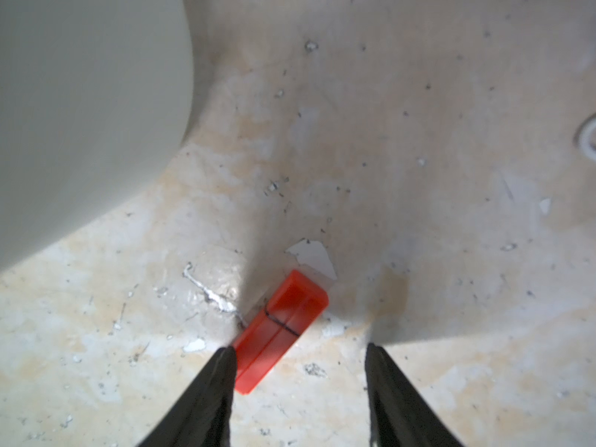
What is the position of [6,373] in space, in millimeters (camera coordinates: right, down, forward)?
(-136, 65, 113)

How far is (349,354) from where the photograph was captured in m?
0.106

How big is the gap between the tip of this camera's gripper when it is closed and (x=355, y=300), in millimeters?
33

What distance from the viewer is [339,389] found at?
113 millimetres

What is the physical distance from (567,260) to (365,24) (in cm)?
10.2

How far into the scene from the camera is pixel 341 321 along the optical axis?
101 mm

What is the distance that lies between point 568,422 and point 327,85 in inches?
6.71

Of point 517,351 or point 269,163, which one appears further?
point 517,351

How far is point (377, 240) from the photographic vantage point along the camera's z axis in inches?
3.54

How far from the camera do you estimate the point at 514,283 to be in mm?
95

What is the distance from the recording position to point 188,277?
0.096 meters

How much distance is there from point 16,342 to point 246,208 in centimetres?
12.2

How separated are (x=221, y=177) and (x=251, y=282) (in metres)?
0.038

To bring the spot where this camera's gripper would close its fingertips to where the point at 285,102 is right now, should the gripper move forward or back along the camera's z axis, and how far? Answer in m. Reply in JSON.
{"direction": "back", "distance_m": 0.020}

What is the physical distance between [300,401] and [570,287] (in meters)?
0.114

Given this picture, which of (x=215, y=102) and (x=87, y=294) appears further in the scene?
(x=87, y=294)

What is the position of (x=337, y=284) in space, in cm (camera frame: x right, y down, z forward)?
(1.5, 2.2, 9.6)

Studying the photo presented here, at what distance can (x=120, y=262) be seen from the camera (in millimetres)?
94

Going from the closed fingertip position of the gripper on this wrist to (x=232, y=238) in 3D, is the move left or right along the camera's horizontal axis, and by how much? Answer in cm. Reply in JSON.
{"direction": "left", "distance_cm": 2.1}

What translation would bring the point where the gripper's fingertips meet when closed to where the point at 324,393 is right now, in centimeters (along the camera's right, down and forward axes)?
(1.4, 2.2, 1.8)

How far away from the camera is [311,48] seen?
0.234ft

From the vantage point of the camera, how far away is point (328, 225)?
0.290ft

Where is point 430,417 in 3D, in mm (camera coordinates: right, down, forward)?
(33, 45, 64)

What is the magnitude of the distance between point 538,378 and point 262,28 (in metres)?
0.162

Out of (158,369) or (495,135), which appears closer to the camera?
(495,135)
